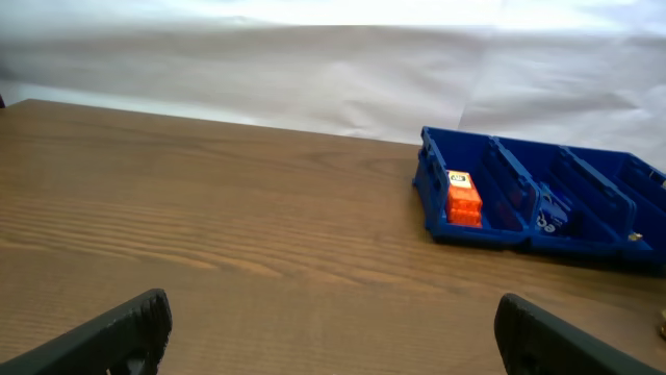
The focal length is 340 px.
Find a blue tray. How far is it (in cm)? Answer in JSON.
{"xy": [611, 188], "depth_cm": 37.5}
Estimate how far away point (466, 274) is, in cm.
35.1
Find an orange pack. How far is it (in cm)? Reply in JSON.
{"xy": [463, 199], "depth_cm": 39.4}
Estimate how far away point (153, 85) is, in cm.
59.7
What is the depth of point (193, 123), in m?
0.602
